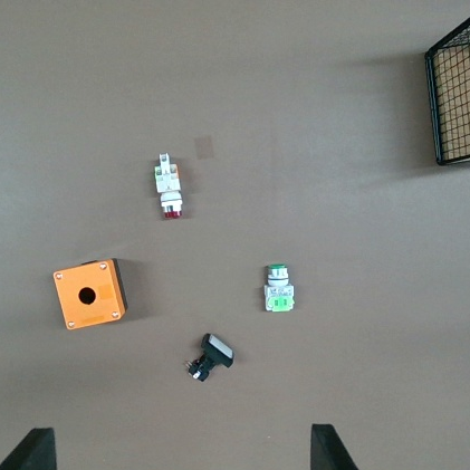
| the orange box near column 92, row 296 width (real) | 3.1 in |
